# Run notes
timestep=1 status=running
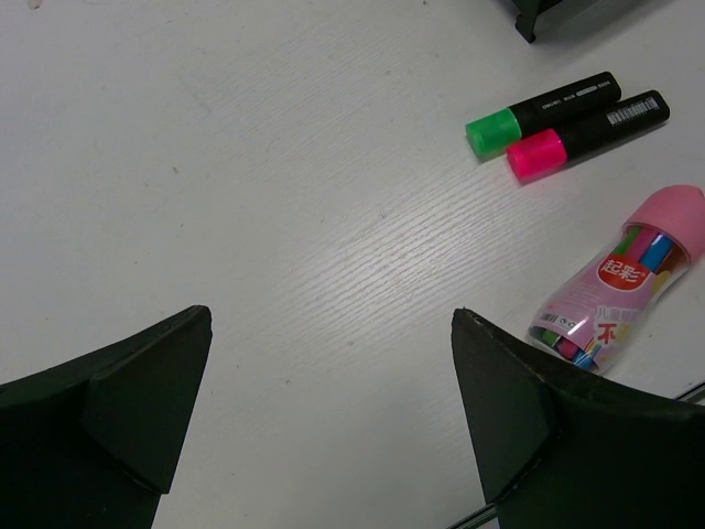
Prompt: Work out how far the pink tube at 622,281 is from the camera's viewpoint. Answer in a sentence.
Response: It's about 241 mm away.

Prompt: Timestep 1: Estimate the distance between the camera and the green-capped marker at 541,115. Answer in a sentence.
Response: It's 300 mm away.

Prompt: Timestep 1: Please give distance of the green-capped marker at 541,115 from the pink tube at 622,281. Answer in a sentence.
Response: I'd say 130 mm.

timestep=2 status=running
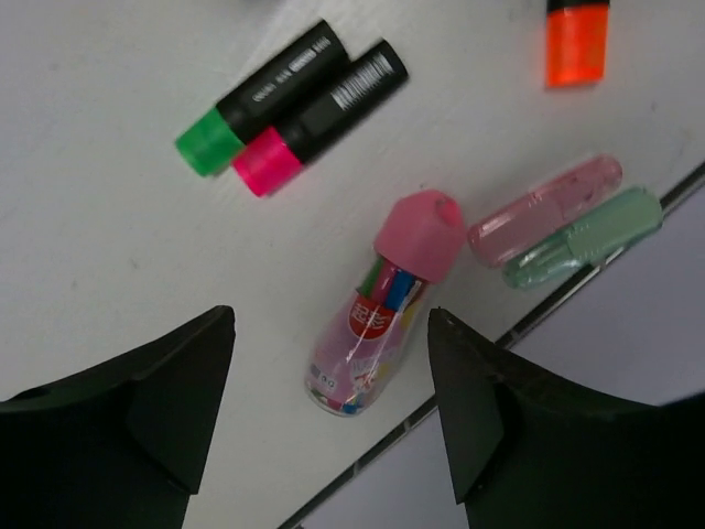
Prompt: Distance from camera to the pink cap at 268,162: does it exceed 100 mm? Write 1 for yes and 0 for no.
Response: 1

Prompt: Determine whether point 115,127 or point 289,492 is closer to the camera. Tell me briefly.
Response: Should be point 115,127.

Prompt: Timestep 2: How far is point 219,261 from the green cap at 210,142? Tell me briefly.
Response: 75 mm or so.

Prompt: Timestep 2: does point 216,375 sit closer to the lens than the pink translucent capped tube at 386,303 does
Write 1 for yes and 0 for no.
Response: 1

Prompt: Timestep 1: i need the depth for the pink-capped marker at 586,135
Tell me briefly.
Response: About 290 mm from the camera.

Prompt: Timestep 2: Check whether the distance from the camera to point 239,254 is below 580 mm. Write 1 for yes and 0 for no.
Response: 1

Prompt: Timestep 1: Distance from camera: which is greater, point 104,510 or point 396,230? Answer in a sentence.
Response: Point 396,230 is deeper.

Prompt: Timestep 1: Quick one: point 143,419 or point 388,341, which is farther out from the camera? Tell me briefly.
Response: Looks like point 388,341.

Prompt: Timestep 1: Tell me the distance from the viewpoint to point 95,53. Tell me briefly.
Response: Somewhere near 440 mm.

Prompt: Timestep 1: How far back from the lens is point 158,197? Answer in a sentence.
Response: It's roughly 382 mm from the lens.

